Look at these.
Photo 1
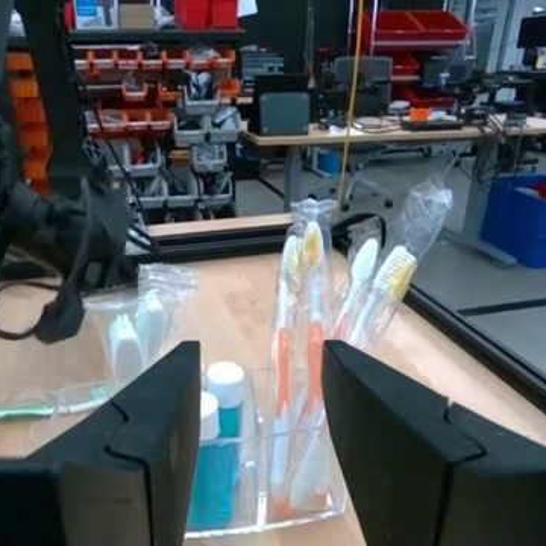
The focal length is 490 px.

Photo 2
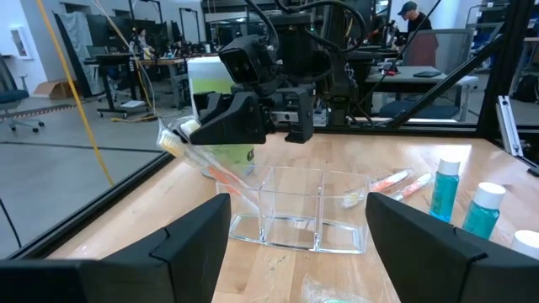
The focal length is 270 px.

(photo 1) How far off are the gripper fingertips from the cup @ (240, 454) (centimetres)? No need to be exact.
22 centimeters

